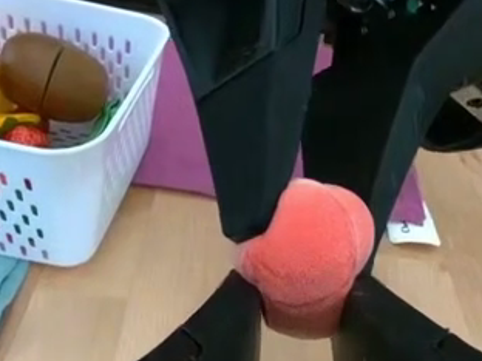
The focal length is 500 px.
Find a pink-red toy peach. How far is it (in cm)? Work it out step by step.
Location: (309, 246)
Edge pixels: (270, 327), (333, 187)
Span in pixels = √((333 − 270)² + (327 − 187)²) = 154 px
Actual span ≈ 2.9 cm
Distance from the camera = focal length × actual span / span in pixels = 500 × 2.9 / 154 = 9.4 cm
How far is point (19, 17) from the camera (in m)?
0.315
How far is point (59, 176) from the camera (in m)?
0.208
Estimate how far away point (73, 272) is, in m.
0.261
